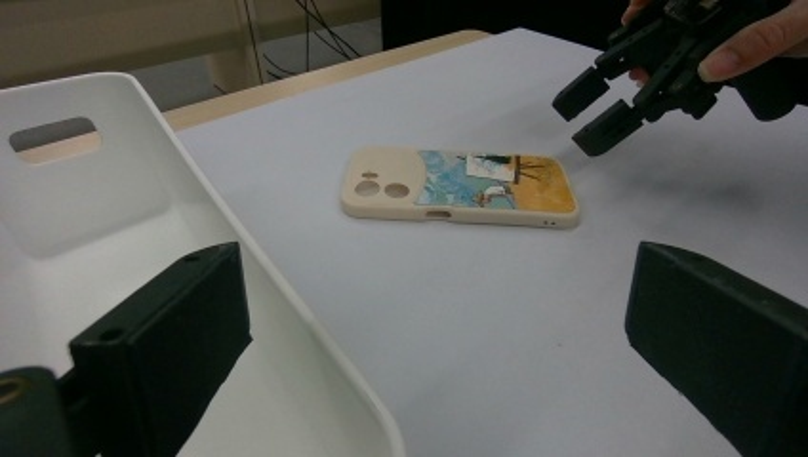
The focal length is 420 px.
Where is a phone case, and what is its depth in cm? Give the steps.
Position in the image: (410, 185)
Opposite edges: (346, 180), (572, 192)
Apparent size = √((572 − 346)² + (192 − 180)²) = 226 px
True size ≈ 16.6 cm
Distance from the camera = focal length × true size ÷ apparent size = 420 × 16.6 ÷ 226 = 30.8 cm
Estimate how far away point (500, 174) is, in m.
0.32
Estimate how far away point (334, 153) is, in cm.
35.8
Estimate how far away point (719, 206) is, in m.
0.31
